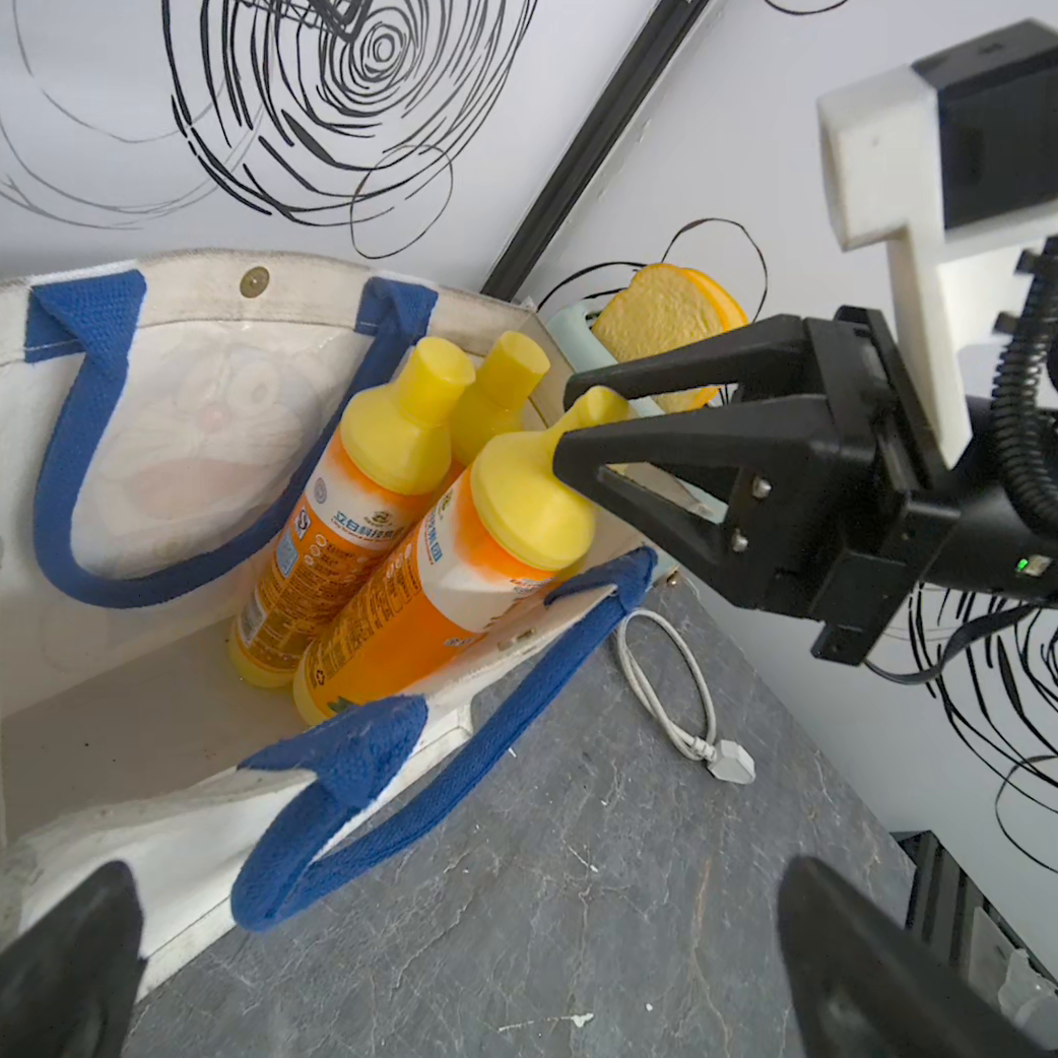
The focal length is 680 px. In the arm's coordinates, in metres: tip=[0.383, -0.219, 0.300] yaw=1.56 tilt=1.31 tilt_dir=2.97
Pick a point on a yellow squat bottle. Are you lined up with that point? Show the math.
Yellow squat bottle: at (373, 486)
Going straight down, the gripper lands: below the image
Gap right in the image ≈ 0.022 m
Gap up in the image ≈ 0.189 m
Image right, in the arm's axes = (cos(yaw), sin(yaw)) = (cos(1.56), sin(1.56)) = (0.011, 1.000)
Image up, in the arm's axes = (-sin(yaw), cos(yaw)) = (-1.000, 0.011)
Move = gap right * image right + gap up * image up = 0.022 * (0.011, 1.000) + 0.189 * (-1.000, 0.011) = (-0.189, 0.024) m
Target = tip + move = (0.383, -0.219) + (-0.189, 0.024) = (0.194, -0.195) m
Length of the move = sqrt((-0.189)^2 + 0.024^2) = 0.191 m
Lined up (within 0.02 m)? 0.191 >= 0.02, so no
